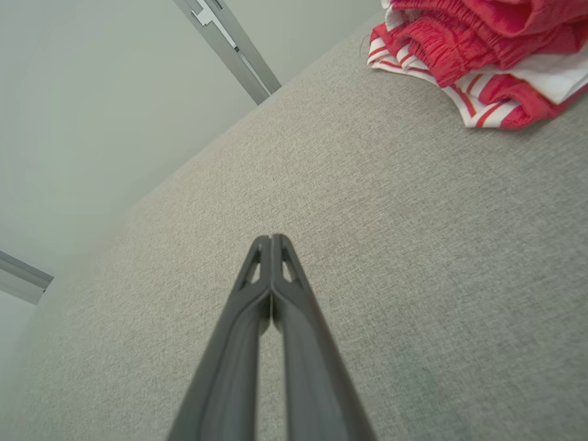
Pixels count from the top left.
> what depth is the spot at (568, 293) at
13 cm.
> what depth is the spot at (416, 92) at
24 cm.
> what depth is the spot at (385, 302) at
17 cm.
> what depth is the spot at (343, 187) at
22 cm.
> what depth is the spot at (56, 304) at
45 cm.
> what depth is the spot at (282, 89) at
42 cm.
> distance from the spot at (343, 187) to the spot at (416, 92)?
9 cm.
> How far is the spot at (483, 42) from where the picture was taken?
17 cm.
